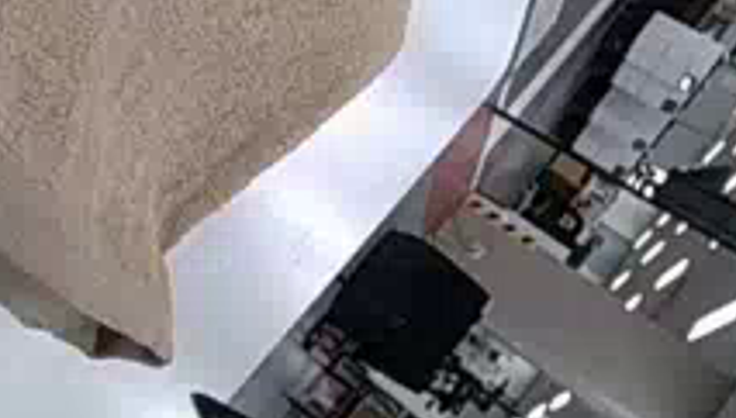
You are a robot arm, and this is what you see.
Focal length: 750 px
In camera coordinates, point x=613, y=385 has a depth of 249 in.
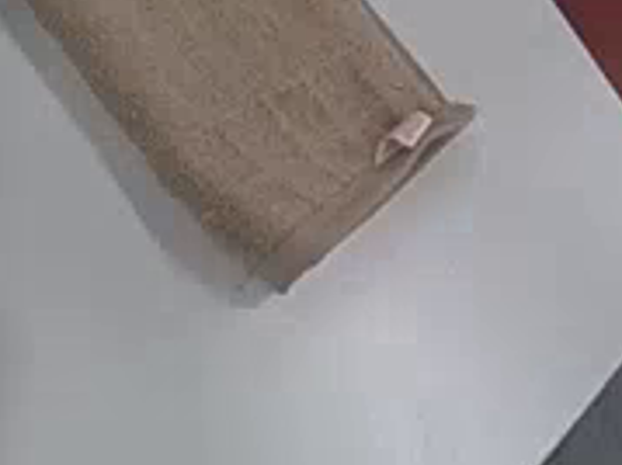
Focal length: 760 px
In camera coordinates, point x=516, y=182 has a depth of 16 in.
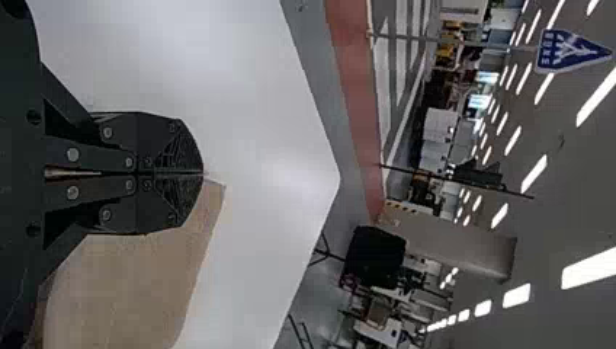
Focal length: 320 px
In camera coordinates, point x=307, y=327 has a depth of 149 in.
